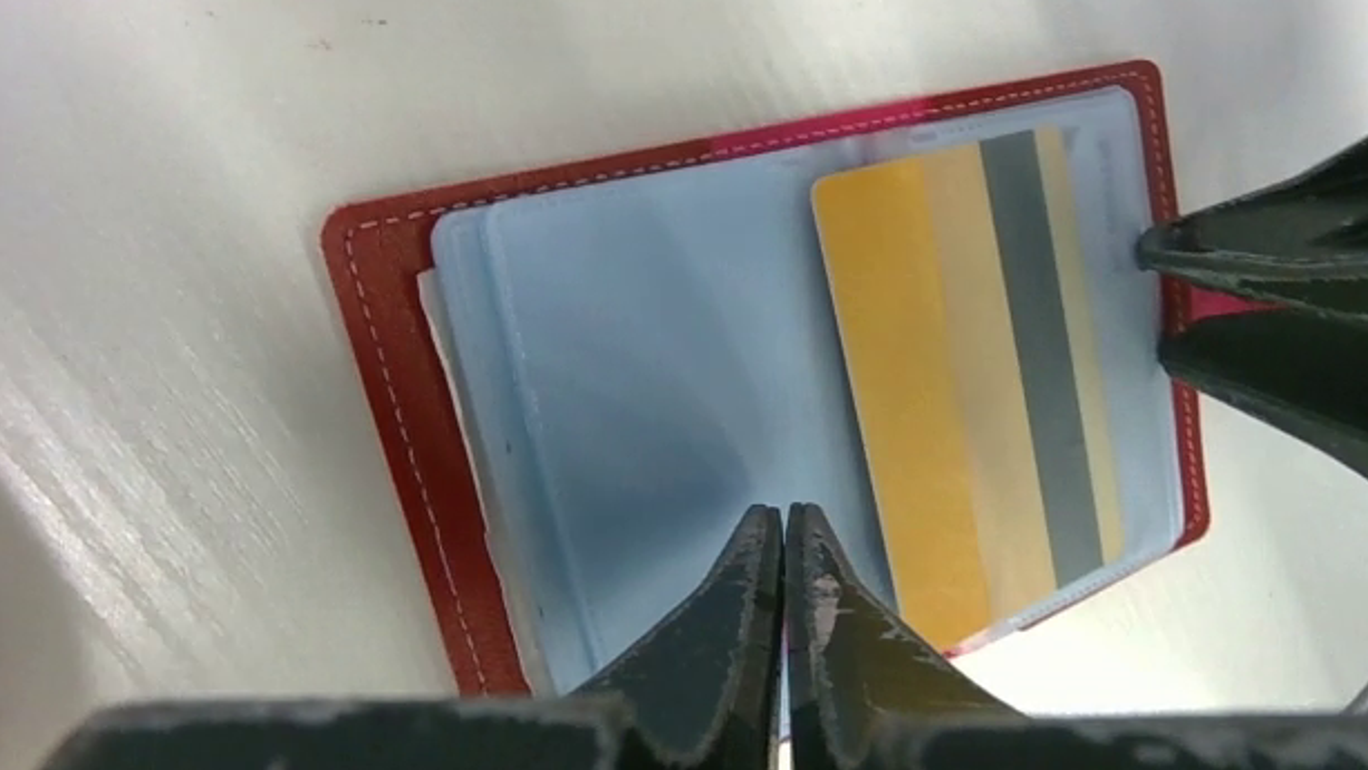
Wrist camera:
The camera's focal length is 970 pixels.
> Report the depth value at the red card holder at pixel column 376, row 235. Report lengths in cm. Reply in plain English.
The red card holder at pixel column 376, row 235 appears at a camera distance of 13 cm.
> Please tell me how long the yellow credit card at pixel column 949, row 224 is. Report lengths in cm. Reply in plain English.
The actual length of the yellow credit card at pixel column 949, row 224 is close to 8 cm.
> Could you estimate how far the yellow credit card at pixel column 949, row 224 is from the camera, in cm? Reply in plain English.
The yellow credit card at pixel column 949, row 224 has a depth from the camera of 16 cm.
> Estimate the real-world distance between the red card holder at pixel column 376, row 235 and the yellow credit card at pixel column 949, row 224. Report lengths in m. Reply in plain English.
Measured point to point, the red card holder at pixel column 376, row 235 and the yellow credit card at pixel column 949, row 224 are 0.09 m apart.
